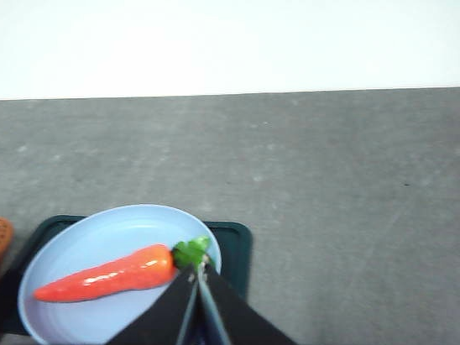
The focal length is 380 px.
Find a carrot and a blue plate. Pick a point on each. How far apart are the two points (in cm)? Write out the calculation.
Carrot: at (145, 269), depth ≈ 36.4 cm
Blue plate: at (108, 235), depth ≈ 44.6 cm
Difference across the image ≈ 6.0 cm
Depth difference = 44.6 - 36.4 = 8.2 cm
Straight-line distance = √(difference across the image² + depth difference²) = √(6.0² + 8.2²) = 10.2 cm
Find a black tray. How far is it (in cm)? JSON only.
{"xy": [0, 315], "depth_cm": 38.1}
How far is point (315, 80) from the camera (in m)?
0.70
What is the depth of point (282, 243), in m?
0.43
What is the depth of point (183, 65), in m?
0.72
